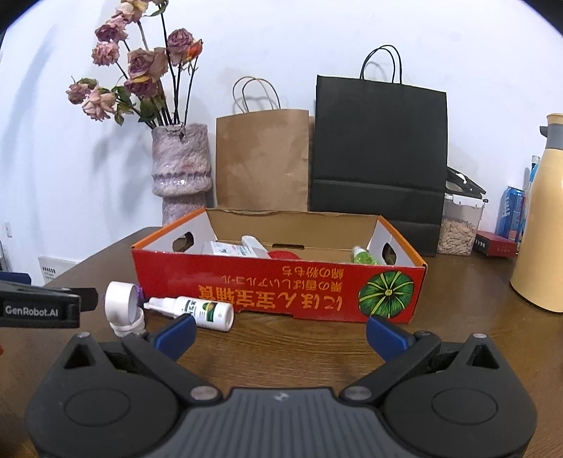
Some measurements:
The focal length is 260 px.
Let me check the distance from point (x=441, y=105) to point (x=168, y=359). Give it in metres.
approximately 0.541 metres
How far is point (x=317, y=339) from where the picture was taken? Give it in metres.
approximately 0.251 metres
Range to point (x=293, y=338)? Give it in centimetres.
approximately 25.2 centimetres
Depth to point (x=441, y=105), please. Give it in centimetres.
approximately 36.3 centimetres
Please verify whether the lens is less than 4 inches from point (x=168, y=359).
yep
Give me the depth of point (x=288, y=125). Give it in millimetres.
approximately 475 millimetres
